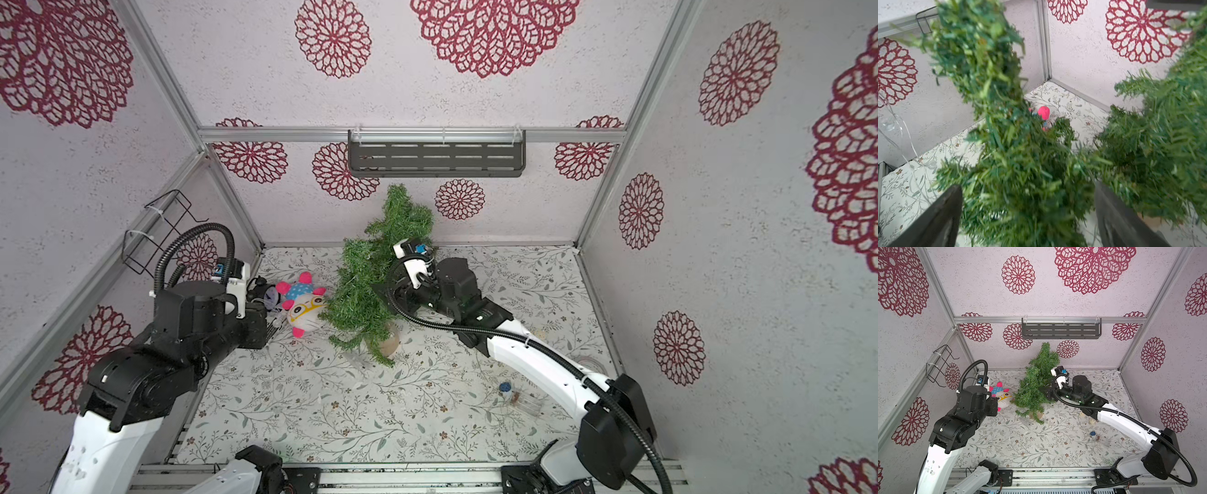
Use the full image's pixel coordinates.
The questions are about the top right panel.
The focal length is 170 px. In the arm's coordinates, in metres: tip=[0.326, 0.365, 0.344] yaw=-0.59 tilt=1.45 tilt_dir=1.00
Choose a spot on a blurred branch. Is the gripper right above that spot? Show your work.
Blurred branch: at (1024, 160)
Where the gripper would land: (1038, 222)
Gap right in the image ≈ -0.004 m
Gap up in the image ≈ 0.025 m
Image right, in the arm's axes = (cos(yaw), sin(yaw)) = (cos(-0.59), sin(-0.59)) = (0.831, -0.556)
Image up, in the arm's axes = (-sin(yaw), cos(yaw)) = (0.556, 0.831)
Move = gap right × image right + gap up × image up = -0.004 × (0.831, -0.556) + 0.025 × (0.556, 0.831) = (0.011, 0.023) m
Target = tip + move = (0.326, 0.365) + (0.011, 0.023) = (0.337, 0.388) m
Distance to move = √(0.011² + 0.023²) = 0.025 m
Lined up (within 0.02 m)? 0.025 ≥ 0.02, so no
